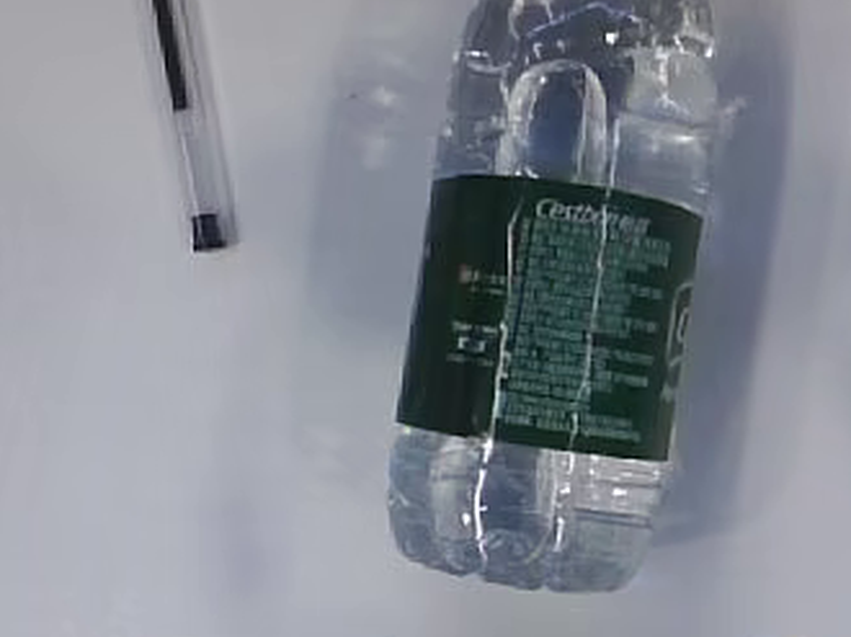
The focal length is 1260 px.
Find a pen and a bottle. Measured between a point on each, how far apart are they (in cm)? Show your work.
Pen: at (212, 225), depth: about 32.7 cm
Bottle: at (545, 364), depth: about 25.3 cm
Offset in the image plane: about 9.0 cm
Depth offset = 32.7 - 25.3 = 7.4 cm
Total distance = sqrt(offset in the image plane^2 + depth offset^2) = sqrt(9.0^2 + 7.4^2) = 11.7 cm
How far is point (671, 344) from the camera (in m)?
0.26
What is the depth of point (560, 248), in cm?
25.2
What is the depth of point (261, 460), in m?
0.33
